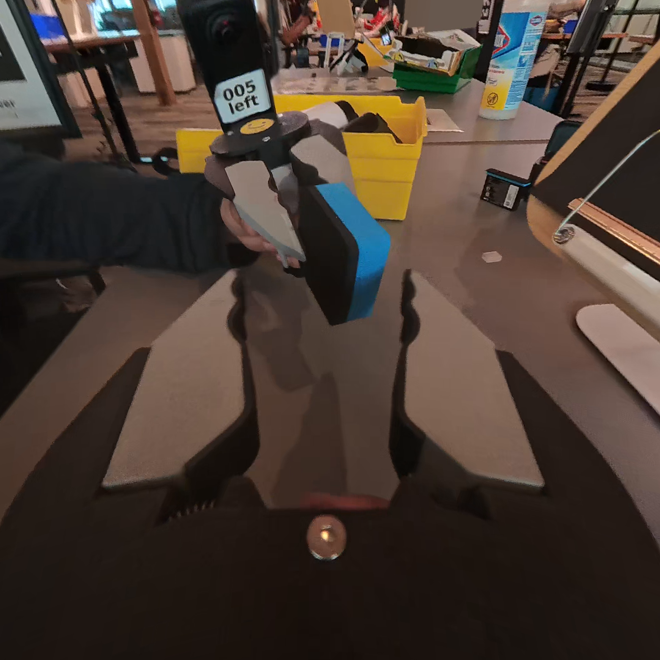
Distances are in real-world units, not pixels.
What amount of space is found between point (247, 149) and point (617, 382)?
302 mm

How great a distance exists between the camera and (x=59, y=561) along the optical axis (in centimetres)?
5.3

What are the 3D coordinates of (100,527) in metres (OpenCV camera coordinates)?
(-0.037, 0.031, 0.056)

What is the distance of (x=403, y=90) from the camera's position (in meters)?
1.034

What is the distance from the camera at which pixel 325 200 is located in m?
0.140

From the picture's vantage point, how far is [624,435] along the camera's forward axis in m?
0.218

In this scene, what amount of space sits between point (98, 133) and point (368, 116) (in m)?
4.044

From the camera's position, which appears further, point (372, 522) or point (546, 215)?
point (546, 215)

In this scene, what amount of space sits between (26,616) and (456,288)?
32.8 cm

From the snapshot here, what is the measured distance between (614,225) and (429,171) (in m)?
0.390

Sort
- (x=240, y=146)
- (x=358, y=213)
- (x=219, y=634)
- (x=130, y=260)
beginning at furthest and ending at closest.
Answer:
1. (x=130, y=260)
2. (x=240, y=146)
3. (x=358, y=213)
4. (x=219, y=634)

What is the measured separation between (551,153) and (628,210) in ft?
1.017

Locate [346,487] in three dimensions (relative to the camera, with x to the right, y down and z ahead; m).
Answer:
(0.008, 0.086, 0.198)

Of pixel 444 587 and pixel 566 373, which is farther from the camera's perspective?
pixel 566 373

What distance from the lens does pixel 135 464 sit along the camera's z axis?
0.212 ft

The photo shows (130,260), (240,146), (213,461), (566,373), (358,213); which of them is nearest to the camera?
(213,461)

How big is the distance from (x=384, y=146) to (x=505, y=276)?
0.594 ft

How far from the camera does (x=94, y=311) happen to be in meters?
0.304

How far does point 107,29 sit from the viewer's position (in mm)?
3895

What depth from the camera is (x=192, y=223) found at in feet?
1.050

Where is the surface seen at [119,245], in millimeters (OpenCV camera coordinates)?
(-215, -87, 336)

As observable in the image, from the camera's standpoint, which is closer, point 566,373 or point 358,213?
point 358,213

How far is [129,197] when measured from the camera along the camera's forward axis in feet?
1.065
